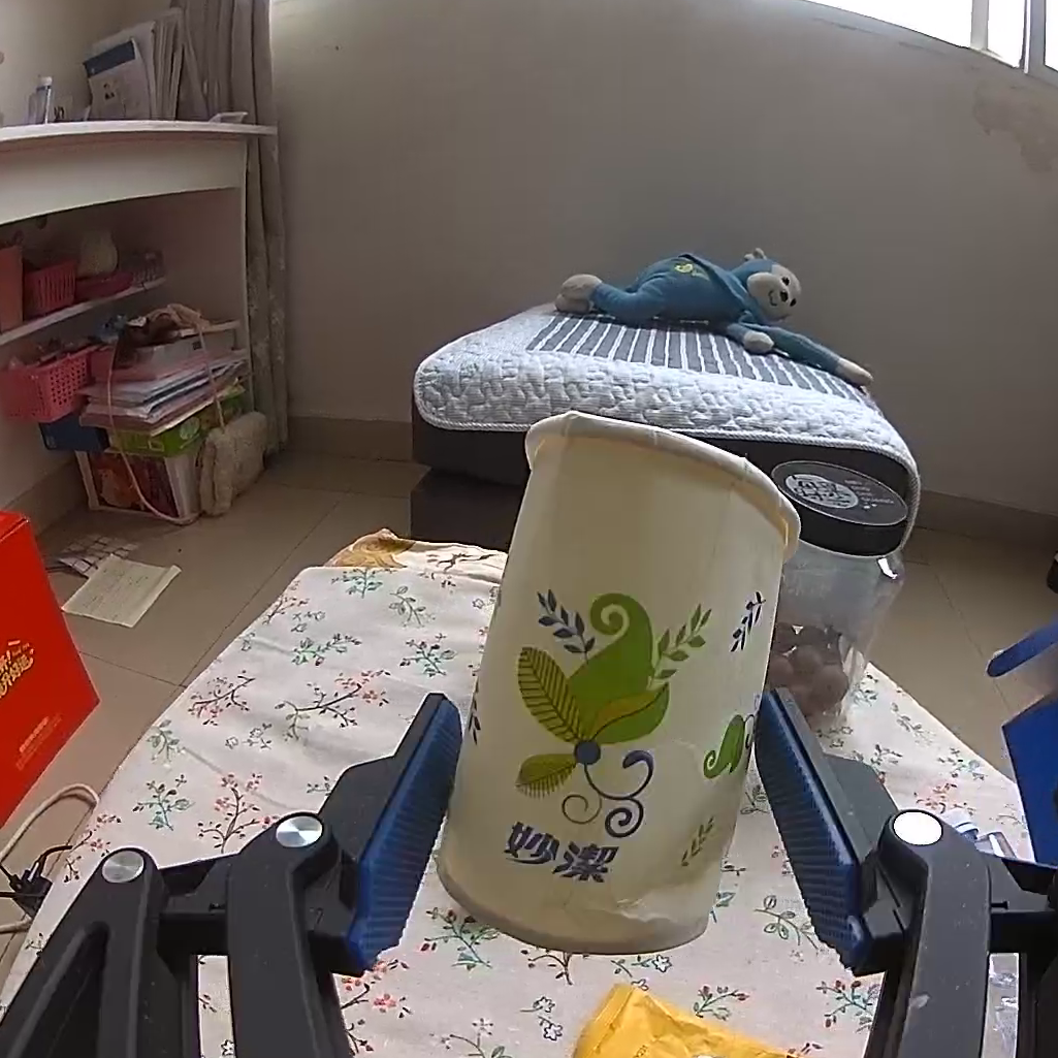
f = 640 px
Edge to edge, how wide is the paper cup seen at (607, 744)? A rough figure will do. -> 4 centimetres
Distance of the paper cup seen at (607, 744) from the lens? A rough figure will do. -> 8 centimetres
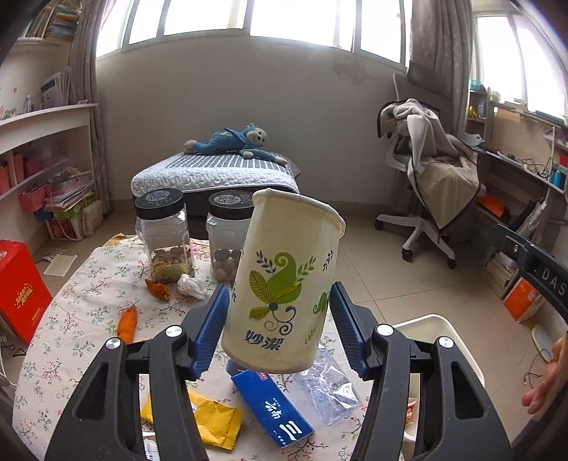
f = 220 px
Distance of the paper cup from the lens? A rough figure will do. -> 9 centimetres
